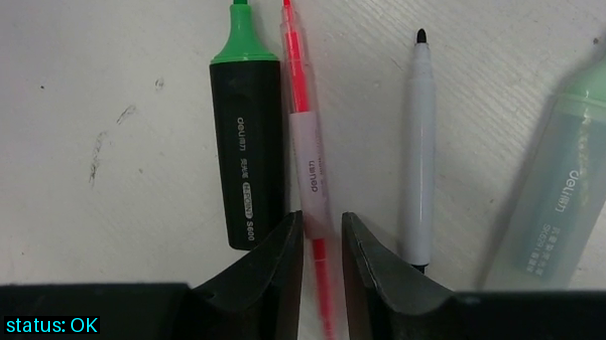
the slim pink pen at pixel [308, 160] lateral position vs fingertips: left by 0.5 cm
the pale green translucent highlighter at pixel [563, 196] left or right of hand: right
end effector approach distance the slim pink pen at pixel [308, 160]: 1.4 cm
